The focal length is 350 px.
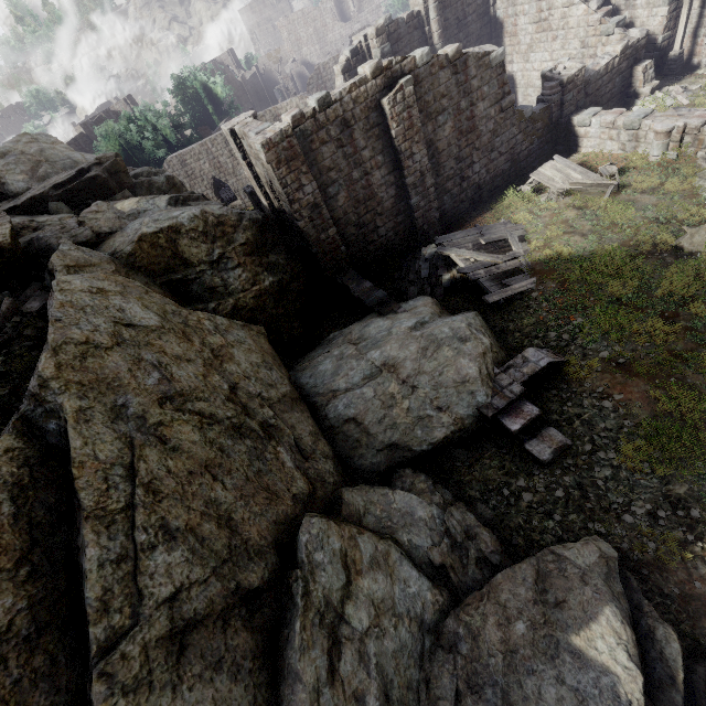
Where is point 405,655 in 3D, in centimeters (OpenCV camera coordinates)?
(83, 481, 561)

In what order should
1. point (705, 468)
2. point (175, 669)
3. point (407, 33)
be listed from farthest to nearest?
1. point (407, 33)
2. point (705, 468)
3. point (175, 669)

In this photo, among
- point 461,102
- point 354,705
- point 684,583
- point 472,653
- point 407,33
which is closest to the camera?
point 354,705

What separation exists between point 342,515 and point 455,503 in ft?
8.44

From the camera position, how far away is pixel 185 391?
7.64 m

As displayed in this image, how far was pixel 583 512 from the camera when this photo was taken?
25.0ft

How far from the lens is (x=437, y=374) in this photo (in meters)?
9.87

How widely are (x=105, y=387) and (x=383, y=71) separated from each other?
13.9 metres

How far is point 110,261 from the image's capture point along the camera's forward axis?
1086 cm

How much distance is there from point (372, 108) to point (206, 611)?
51.7 ft

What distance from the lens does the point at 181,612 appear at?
480cm

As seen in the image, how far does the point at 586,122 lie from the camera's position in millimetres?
17000

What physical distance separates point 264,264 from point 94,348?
7733mm

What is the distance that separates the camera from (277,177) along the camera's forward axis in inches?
506

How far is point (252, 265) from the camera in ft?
43.4

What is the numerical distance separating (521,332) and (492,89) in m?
11.5

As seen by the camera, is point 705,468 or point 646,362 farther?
point 646,362

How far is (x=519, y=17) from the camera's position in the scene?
21516 millimetres

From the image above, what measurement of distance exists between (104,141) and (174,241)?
3526cm

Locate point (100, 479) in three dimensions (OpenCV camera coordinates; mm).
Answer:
(-3939, 1974, 5516)

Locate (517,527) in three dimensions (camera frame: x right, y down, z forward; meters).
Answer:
(3.68, 3.91, 7.89)

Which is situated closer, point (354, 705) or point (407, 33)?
point (354, 705)

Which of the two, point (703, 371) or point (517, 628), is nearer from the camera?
point (517, 628)
